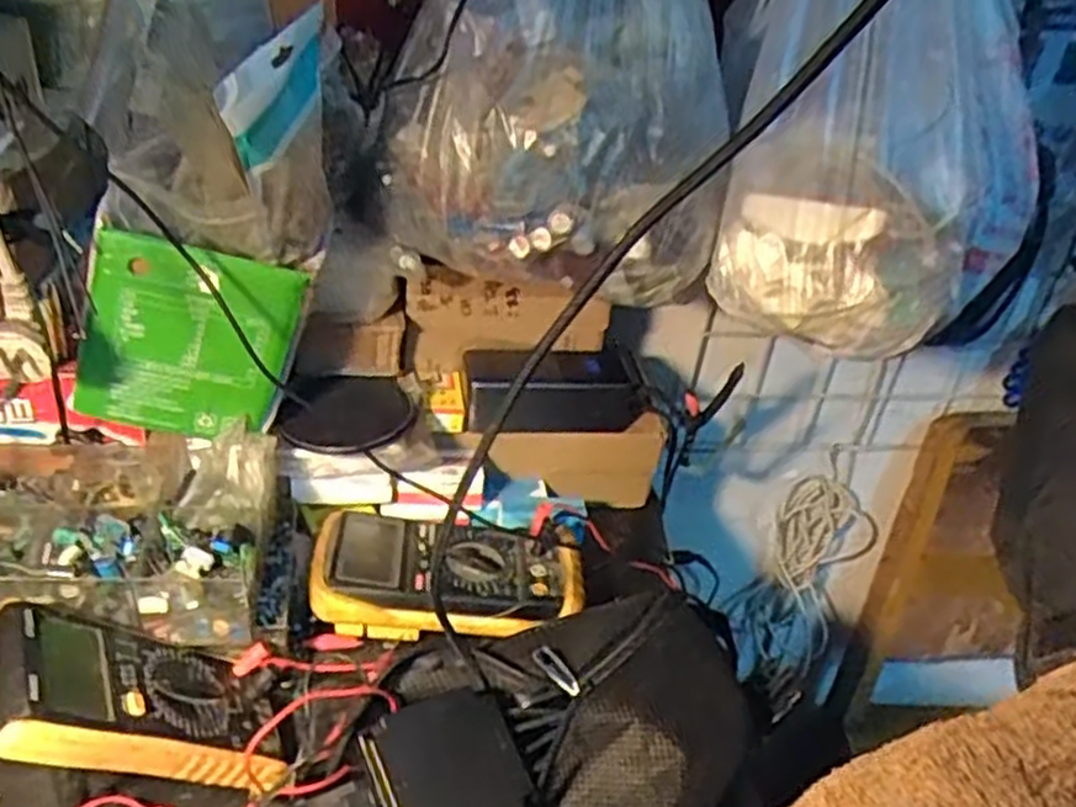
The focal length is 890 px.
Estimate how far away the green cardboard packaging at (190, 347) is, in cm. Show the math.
Opposite edges: (85, 319), (292, 361)
Real size: about 13.0 cm
Apparent size = sqrt((292 - 85)^2 + (361 - 319)^2) = 211 px
Depth = focal length * real size / apparent size = 890 * 13.0 / 211 = 54.8 cm
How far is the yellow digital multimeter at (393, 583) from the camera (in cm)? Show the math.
Opposite edges: (309, 567), (585, 603)
Real size: about 19.5 cm
Apparent size = sqrt((585 - 309)^2 + (603 - 567)^2) = 278 px
Depth = focal length * real size / apparent size = 890 * 19.5 / 278 = 62.4 cm
